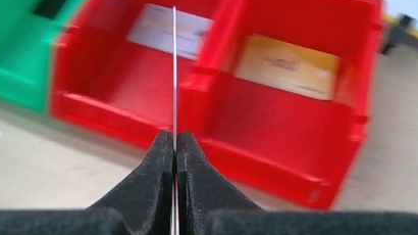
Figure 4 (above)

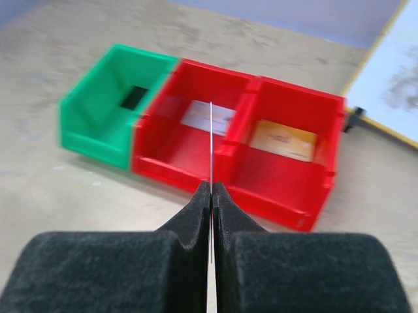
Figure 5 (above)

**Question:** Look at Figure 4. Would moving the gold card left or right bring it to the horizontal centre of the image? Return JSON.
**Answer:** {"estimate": "left"}

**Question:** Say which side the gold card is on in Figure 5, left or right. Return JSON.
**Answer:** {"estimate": "right"}

